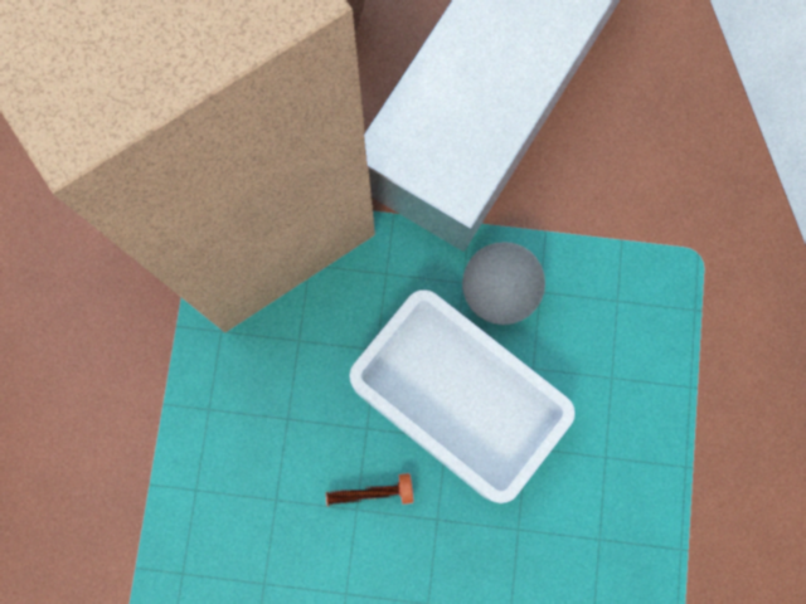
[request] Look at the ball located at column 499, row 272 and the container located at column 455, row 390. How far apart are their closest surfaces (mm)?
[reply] Around 7 mm.
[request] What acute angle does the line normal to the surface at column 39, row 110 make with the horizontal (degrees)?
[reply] Around 90 degrees.
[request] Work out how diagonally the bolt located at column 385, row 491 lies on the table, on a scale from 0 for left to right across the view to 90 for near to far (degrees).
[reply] Around 7 degrees.
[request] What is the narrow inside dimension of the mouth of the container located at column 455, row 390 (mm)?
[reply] Around 52 mm.
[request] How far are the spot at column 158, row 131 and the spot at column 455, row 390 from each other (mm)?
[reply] Around 261 mm.
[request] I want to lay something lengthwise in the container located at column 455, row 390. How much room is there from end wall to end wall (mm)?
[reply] Around 92 mm.
